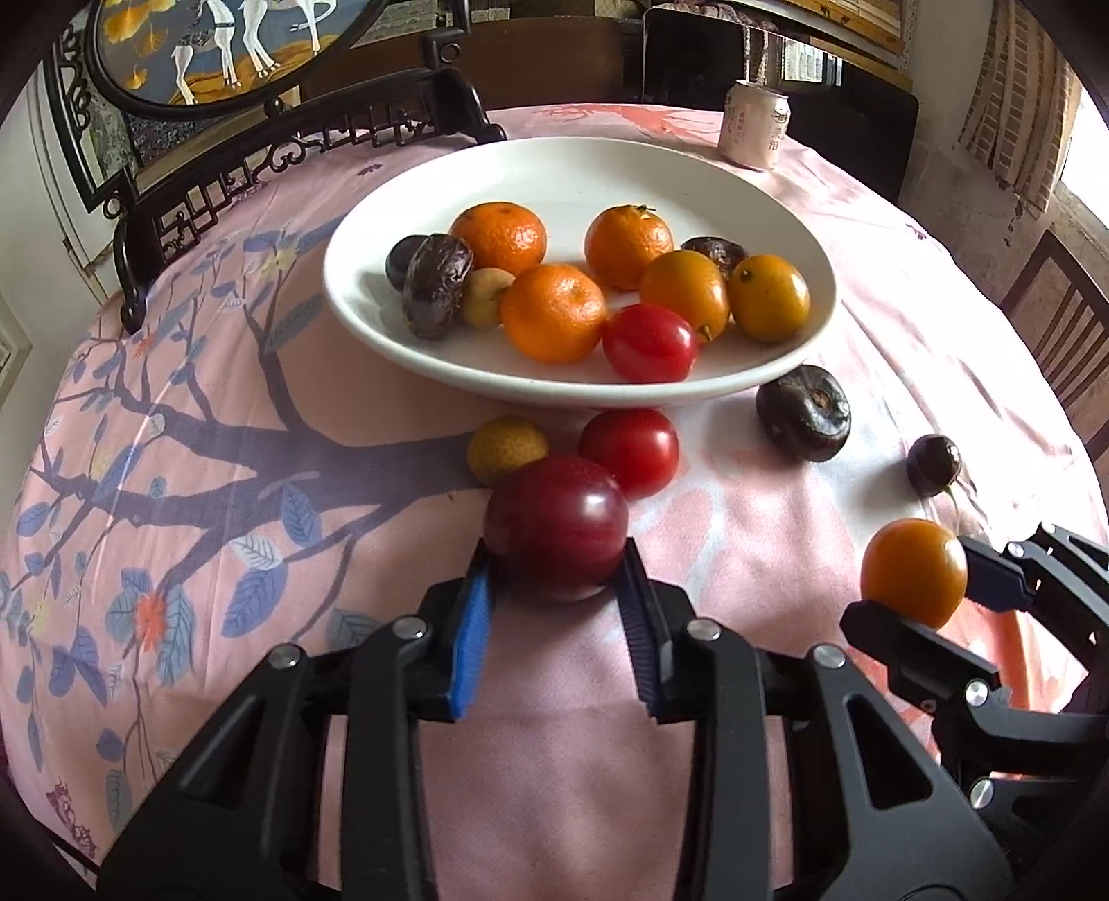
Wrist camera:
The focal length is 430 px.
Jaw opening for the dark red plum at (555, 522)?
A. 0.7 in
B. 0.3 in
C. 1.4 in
C.
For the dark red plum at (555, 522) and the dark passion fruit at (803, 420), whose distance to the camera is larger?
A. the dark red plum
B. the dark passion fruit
B.
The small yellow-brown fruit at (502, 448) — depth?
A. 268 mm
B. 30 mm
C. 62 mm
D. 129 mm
D.
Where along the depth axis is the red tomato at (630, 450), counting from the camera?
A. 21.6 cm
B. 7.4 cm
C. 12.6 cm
C.
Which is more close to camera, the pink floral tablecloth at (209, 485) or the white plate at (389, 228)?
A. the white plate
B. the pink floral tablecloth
B.
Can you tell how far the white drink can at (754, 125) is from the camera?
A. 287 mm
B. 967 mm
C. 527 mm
A.
